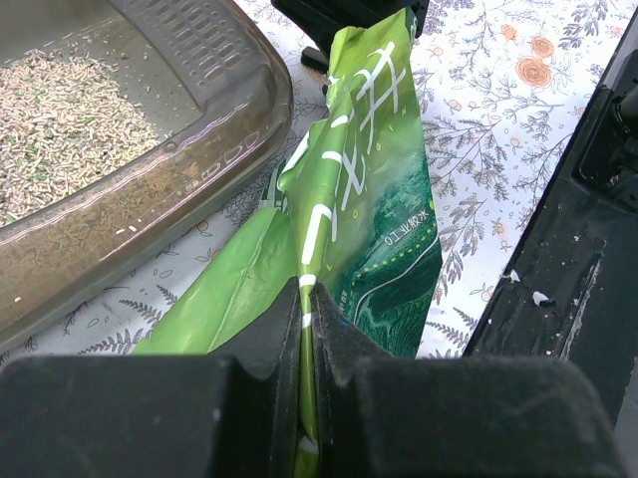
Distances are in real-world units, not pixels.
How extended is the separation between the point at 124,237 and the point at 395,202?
0.154m

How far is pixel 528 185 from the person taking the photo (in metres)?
0.358

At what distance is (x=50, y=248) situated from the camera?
201 mm

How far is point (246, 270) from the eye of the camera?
14.7cm

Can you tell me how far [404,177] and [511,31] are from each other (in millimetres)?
352

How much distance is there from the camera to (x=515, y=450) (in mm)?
29

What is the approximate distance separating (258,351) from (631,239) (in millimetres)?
406

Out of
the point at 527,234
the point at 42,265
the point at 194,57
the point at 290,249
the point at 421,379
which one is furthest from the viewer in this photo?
the point at 527,234

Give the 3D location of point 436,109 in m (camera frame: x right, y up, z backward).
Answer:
(0.121, 0.129, -0.376)

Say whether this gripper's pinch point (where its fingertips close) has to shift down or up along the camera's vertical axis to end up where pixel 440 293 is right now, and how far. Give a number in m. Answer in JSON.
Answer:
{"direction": "down", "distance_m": 0.023}

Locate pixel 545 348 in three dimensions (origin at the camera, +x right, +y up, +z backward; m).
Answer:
(0.188, -0.085, -0.311)

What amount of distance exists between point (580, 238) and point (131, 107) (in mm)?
412

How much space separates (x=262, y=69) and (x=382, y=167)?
12.7 centimetres

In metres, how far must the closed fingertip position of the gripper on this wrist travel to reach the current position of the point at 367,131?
0.072

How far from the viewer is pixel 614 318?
324 mm

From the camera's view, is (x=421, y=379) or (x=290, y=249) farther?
(x=290, y=249)

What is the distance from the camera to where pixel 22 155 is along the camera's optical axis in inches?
11.24

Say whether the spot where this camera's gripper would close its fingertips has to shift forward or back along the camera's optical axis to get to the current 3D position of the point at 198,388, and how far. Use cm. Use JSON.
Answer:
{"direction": "back", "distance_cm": 11.3}

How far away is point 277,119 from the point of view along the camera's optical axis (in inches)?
10.39

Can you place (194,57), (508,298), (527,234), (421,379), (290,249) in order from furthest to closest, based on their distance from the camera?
(527,234), (508,298), (194,57), (290,249), (421,379)

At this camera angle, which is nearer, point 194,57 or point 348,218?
point 348,218

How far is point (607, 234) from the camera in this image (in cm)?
35.1

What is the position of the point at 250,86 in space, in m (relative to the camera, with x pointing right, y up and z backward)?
(-0.039, 0.102, -0.254)

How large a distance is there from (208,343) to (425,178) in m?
0.129

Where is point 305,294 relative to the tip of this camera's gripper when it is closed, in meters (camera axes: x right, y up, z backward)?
(0.000, 0.003, 0.038)

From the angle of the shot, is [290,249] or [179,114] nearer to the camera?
[290,249]

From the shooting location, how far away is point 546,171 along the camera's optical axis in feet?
1.201
